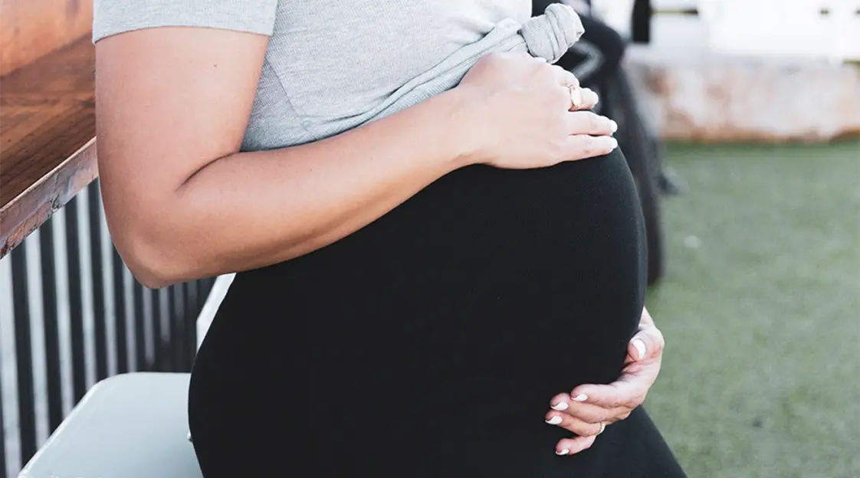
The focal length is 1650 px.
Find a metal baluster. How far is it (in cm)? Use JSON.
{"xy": [23, 356], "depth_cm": 146.3}
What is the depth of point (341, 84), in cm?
87.2
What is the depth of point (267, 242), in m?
0.857
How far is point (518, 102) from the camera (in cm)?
90.1
